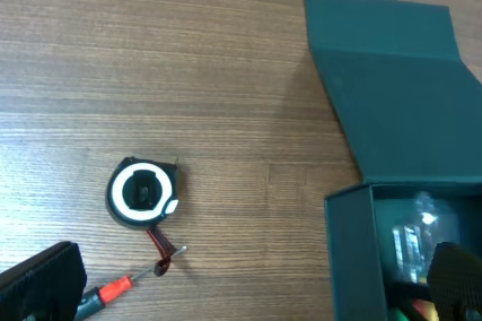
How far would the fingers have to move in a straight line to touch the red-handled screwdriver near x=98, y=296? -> 9.3 in.
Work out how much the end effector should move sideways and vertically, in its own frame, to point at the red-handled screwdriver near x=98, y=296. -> 4.8 in left, 6.4 in down.
